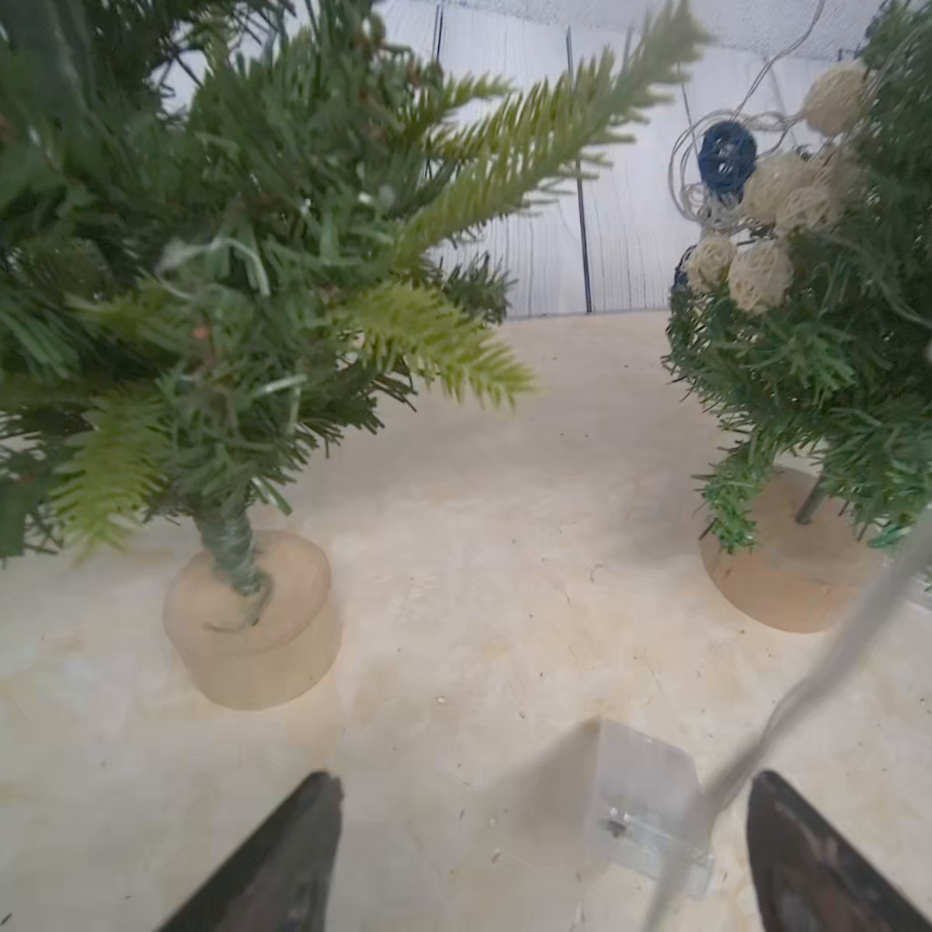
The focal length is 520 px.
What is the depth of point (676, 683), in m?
0.312
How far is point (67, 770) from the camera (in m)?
0.237
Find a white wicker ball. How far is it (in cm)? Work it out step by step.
Pixel: (760, 273)
Opposite edges: (747, 248), (773, 305)
Size in pixels = √((773 − 747)² + (305 − 248)²) = 63 px
Actual size ≈ 2.9 cm
Depth = focal length × actual size / size in pixels = 520 × 2.9 / 63 = 23.9 cm
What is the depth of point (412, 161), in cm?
12.7
